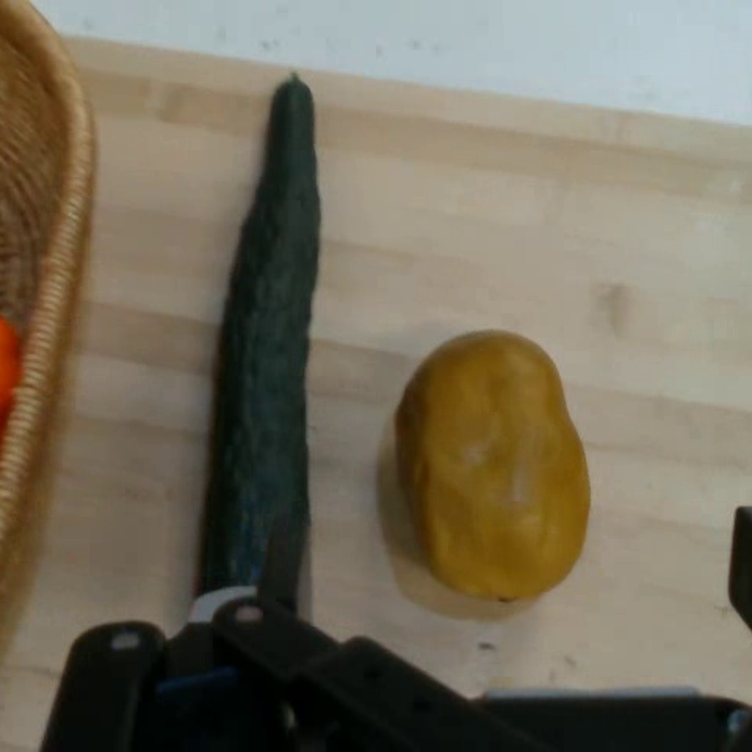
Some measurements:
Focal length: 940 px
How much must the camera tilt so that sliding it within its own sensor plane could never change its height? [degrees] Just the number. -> 27
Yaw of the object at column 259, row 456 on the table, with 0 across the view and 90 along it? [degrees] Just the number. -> 90
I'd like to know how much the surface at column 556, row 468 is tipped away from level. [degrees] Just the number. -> 24
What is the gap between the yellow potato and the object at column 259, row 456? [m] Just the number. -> 0.03
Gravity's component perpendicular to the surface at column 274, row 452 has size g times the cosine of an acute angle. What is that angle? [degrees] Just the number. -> 23
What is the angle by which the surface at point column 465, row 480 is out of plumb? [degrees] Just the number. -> 78
